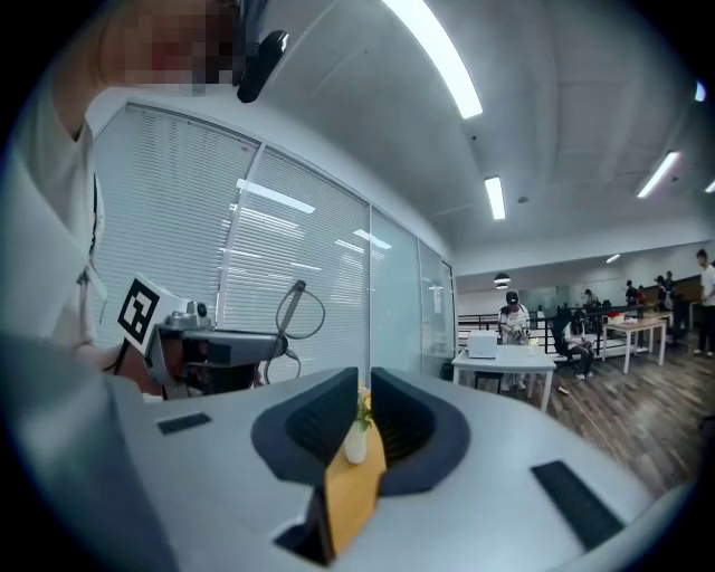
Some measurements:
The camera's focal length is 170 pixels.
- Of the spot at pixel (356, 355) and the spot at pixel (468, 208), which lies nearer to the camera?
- The spot at pixel (356, 355).
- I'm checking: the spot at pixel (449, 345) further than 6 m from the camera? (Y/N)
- N.
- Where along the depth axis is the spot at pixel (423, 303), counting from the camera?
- Approximately 2.34 m.
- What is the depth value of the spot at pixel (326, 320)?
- Approximately 1.14 m.
